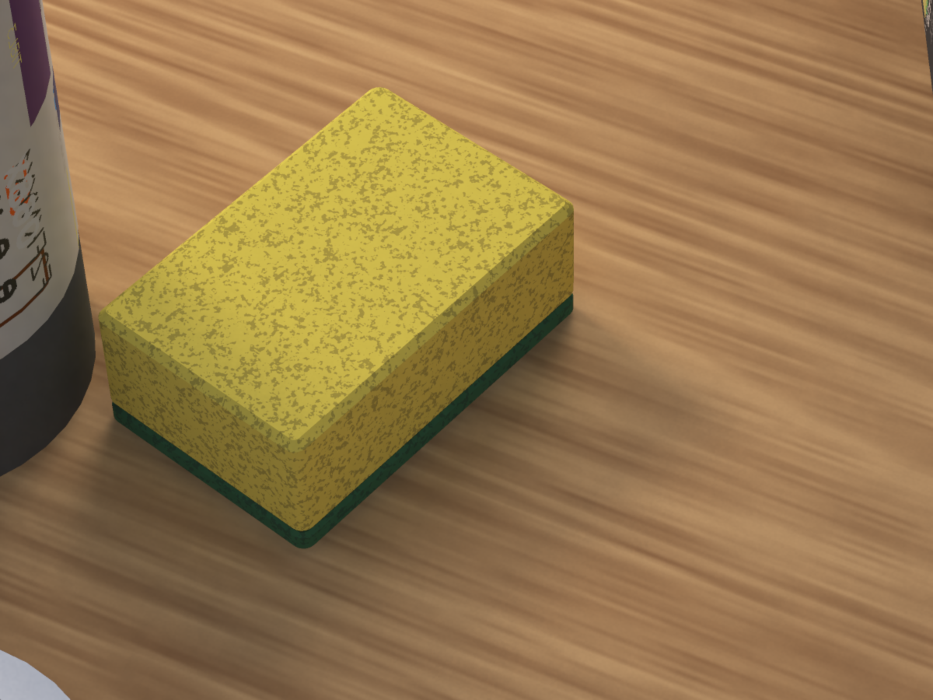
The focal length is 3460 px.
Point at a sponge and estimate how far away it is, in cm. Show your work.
Location: (339, 314)
Edge pixels: (172, 459), (503, 160)
Size in pixels = sqrt((503 - 172)**2 + (459 - 160)**2) = 446 px
Actual size ~ 10.8 cm
Depth = focal length * actual size / size in pixels = 3460 * 10.8 / 446 = 83.8 cm
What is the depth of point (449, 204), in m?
0.84
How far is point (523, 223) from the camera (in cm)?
83.3
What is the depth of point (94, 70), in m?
0.93
